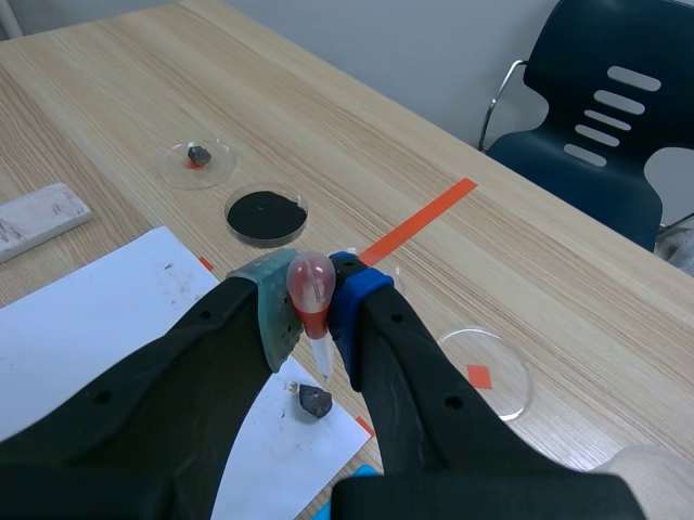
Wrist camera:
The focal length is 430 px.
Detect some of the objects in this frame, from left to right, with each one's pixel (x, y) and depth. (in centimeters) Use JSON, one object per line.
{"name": "white rectangular block", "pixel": [28, 221], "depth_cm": 41.1}
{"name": "white paper sheet", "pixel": [55, 339], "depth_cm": 35.4}
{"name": "clear petri dish", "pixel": [174, 167], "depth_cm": 50.2}
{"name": "dark gray rock", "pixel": [200, 156], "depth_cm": 49.8}
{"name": "clear petri dish", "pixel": [258, 215], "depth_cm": 46.4}
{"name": "black powder", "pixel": [265, 215], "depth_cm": 46.5}
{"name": "dark gray rock", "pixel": [318, 402], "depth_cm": 32.8}
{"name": "blue plastic object", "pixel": [343, 312], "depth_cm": 10.0}
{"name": "clear petri dish", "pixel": [388, 267], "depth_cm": 44.0}
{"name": "orange tape strip", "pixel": [425, 216], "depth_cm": 49.2}
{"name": "orange tape strip", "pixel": [479, 377], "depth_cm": 37.4}
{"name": "clear petri dish", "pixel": [496, 368], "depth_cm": 38.2}
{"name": "dark blue chair", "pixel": [615, 77], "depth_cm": 92.2}
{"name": "clear petri dish", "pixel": [662, 481], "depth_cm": 33.8}

